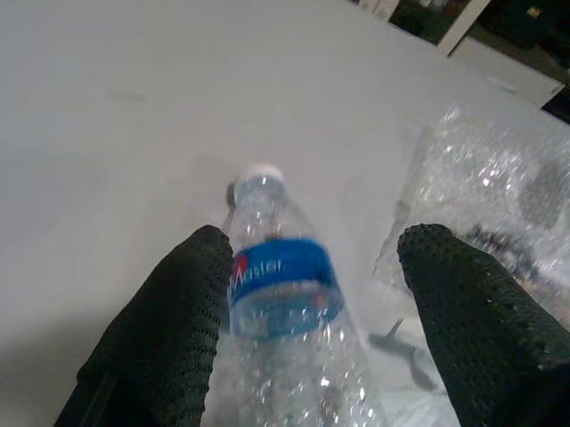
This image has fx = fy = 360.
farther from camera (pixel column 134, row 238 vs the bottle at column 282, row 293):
pixel column 134, row 238
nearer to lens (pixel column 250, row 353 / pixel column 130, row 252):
pixel column 250, row 353
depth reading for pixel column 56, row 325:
5.9 in
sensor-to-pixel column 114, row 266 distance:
6.8 in
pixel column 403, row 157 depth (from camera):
13.0 in
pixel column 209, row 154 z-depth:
9.5 in
